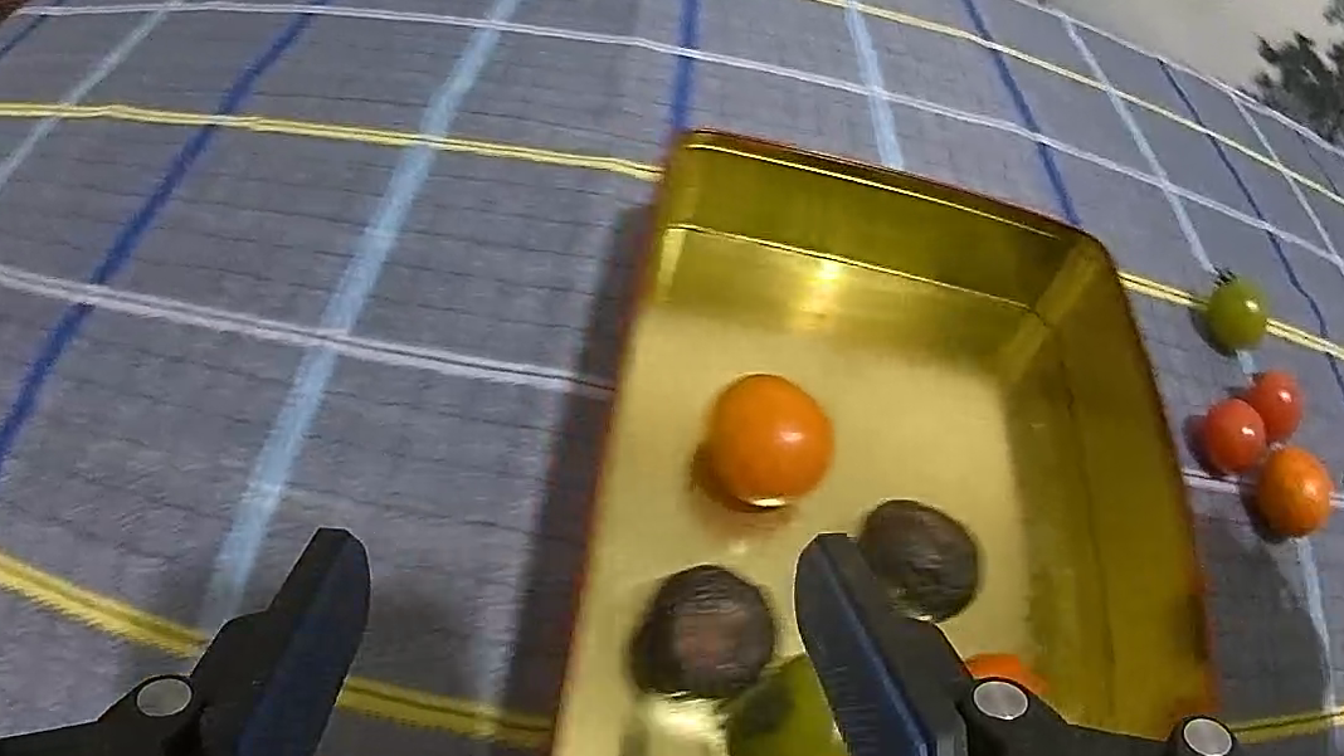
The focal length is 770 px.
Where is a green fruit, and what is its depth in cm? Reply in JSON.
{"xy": [780, 732], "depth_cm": 15.6}
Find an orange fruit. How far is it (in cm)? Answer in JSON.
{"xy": [767, 449], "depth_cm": 20.3}
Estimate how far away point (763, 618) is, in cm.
17.9
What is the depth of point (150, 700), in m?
0.07
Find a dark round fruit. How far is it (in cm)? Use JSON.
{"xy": [704, 637], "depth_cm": 17.5}
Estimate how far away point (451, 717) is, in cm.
17.8
